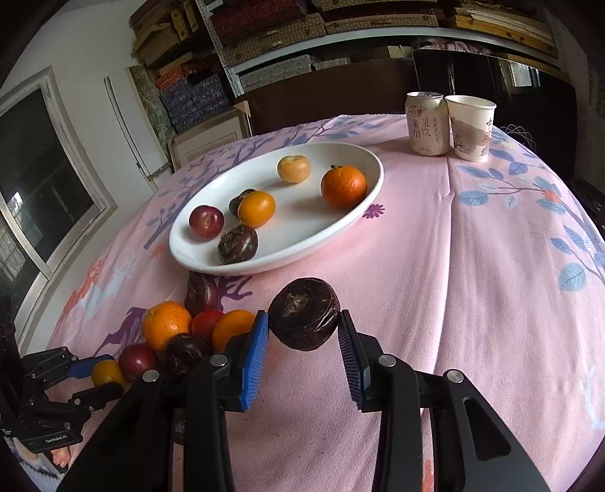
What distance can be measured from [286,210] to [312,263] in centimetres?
8.9

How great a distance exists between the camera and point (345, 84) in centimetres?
85.4

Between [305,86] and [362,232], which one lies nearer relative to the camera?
[362,232]

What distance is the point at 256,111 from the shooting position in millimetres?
1057

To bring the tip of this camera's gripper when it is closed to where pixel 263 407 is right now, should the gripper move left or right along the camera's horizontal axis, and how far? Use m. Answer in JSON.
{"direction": "left", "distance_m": 0.027}

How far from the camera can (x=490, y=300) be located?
4.77 inches

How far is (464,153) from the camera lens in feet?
0.784

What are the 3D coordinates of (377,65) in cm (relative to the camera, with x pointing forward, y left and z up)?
(74.0, -32.6, 86.2)

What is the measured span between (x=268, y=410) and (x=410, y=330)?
10.3cm

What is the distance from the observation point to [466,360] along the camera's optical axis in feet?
0.340

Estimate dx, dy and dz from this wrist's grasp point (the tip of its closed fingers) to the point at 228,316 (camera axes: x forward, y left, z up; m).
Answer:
(0.017, 0.051, -0.002)

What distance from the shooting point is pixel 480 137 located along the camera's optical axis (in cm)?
20.5

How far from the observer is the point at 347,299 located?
0.543 feet

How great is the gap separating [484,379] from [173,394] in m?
0.154

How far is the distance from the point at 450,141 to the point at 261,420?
1.282 feet

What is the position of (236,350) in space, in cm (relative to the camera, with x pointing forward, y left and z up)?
(8.9, 2.8, -3.8)

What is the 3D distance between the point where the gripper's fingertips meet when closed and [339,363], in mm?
36

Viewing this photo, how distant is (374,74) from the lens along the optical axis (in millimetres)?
775

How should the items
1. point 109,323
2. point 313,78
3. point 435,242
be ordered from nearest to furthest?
point 435,242, point 109,323, point 313,78

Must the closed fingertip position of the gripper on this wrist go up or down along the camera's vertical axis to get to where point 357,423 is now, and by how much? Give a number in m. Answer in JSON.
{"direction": "down", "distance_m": 0.055}

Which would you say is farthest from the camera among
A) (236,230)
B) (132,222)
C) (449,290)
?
(132,222)

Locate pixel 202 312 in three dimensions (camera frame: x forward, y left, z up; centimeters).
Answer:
(16.8, 8.0, -4.2)

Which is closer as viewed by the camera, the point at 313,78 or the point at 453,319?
the point at 453,319

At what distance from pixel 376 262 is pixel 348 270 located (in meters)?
0.024

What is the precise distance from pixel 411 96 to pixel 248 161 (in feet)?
0.881

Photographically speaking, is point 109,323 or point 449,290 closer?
point 449,290

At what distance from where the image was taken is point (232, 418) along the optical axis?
12.3 cm
